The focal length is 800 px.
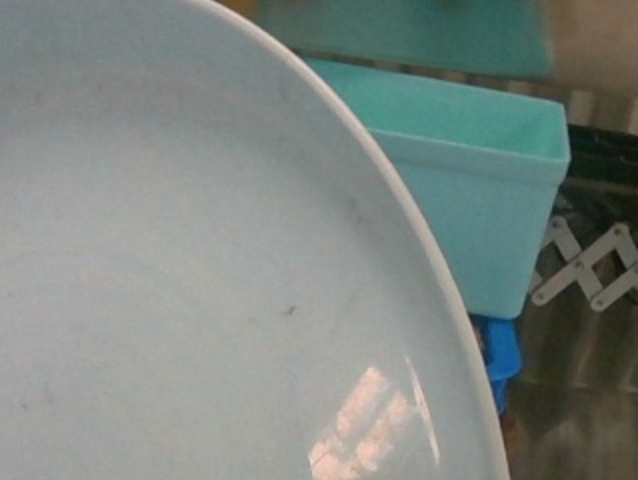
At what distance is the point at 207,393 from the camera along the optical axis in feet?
0.411

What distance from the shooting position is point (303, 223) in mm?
123

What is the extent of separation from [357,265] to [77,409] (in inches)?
2.27

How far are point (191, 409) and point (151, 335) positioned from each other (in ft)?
0.047

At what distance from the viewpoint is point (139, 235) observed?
138mm

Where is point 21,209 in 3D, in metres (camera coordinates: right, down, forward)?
(-0.052, -0.005, 0.151)

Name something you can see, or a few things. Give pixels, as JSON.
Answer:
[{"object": "blue tray", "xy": [463, 171]}]

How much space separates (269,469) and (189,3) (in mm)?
67

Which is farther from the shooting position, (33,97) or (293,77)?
(33,97)

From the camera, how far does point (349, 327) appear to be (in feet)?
0.364

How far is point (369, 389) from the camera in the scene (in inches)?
4.15

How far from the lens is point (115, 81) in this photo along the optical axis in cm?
14.0

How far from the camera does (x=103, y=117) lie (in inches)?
5.64

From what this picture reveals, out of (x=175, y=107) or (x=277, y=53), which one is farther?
(x=175, y=107)

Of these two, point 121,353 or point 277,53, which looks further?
point 121,353

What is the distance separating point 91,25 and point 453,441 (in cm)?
8.6

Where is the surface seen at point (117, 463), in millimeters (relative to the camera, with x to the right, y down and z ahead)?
(-32, 36, 130)

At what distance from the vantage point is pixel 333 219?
4.57 inches
